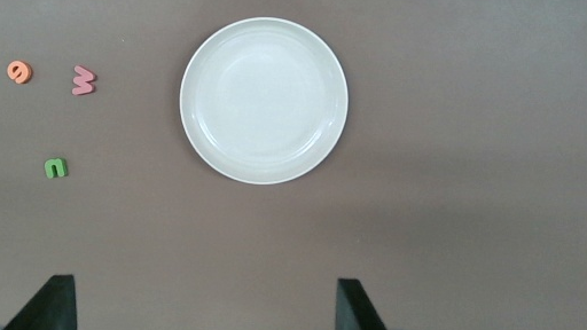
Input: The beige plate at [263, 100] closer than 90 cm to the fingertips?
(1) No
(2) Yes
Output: 2
